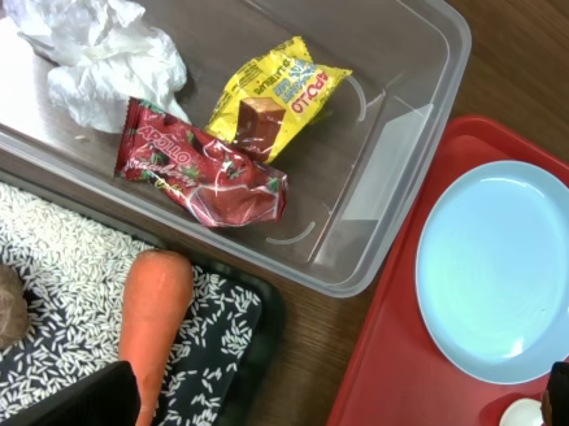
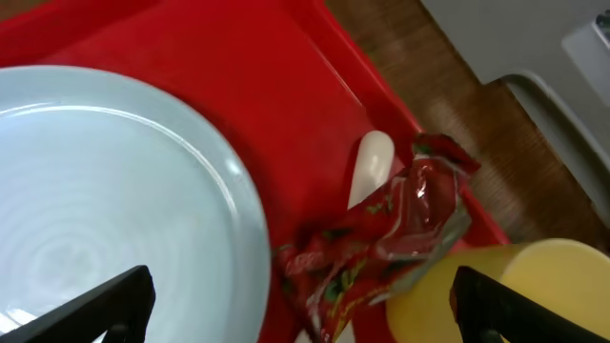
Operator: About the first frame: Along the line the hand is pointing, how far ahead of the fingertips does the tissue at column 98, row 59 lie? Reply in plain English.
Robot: Roughly 19.0cm ahead of the tips.
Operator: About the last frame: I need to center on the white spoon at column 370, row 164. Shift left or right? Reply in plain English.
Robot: Should be right.
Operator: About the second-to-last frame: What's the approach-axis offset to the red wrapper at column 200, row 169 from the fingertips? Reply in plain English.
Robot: The red wrapper at column 200, row 169 is 18.4cm ahead.
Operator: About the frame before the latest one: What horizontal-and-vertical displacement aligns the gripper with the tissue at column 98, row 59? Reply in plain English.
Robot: The move is 14.2cm left and 5.7cm up.
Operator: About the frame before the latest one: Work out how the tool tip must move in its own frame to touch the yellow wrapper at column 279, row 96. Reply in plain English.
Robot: It's 4.2cm left, 3.2cm up and 21.5cm forward.
